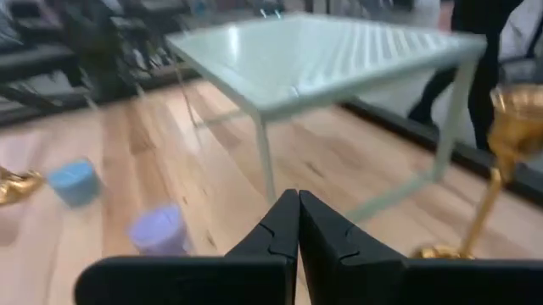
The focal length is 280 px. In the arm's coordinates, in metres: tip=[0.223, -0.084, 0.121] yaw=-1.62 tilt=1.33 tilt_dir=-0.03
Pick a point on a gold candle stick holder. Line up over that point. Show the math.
Gold candle stick holder: pixel (515, 138)
Where the gripper would land: below the picture
Error right in the picture ≈ 0.108 m
Error up in the picture ≈ 0.036 m
Picture right, in the arm's axes = (cos(yaw), sin(yaw)) = (cos(-1.62), sin(-1.62)) = (-0.049, -0.999)
Picture up, in the arm's axes = (-sin(yaw), cos(yaw)) = (0.999, -0.049)
Move = error right × picture right + error up × picture up = 0.108 × (-0.049, -0.999) + 0.036 × (0.999, -0.049) = (0.031, -0.110) m
Goal = tip + move = (0.223, -0.084) + (0.031, -0.110) = (0.254, -0.194) m
Length of the move = √(0.031² + (-0.110)²) = 0.114 m
Already lined up (within 0.02 m)? 0.114 ≥ 0.02, so no
